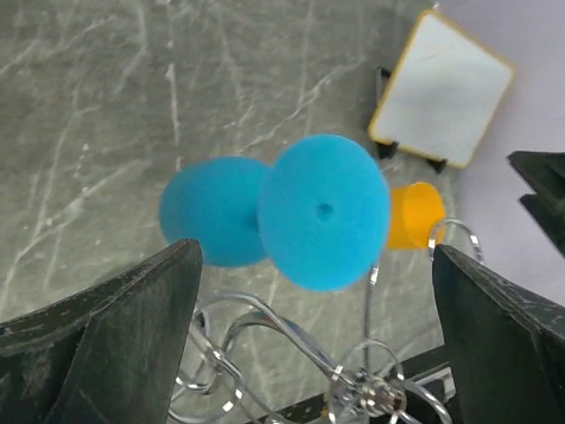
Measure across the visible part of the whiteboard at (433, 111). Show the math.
Physical size ≈ 20.7 cm
Opposite edges: (413, 152), (470, 38)
Size in the image = sqrt((470 - 413)^2 + (152 - 38)^2) = 127 px
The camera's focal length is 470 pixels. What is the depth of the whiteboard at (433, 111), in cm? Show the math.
Distance from the camera = focal length * physical size / size in the image = 470 * 20.7 / 127 = 76.6 cm
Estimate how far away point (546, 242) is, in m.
0.848
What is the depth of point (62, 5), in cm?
47.5
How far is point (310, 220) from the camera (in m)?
0.220
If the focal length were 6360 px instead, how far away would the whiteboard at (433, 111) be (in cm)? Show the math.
Distance from the camera = focal length * physical size / size in the image = 6360 * 20.7 / 127 = 1036.6 cm
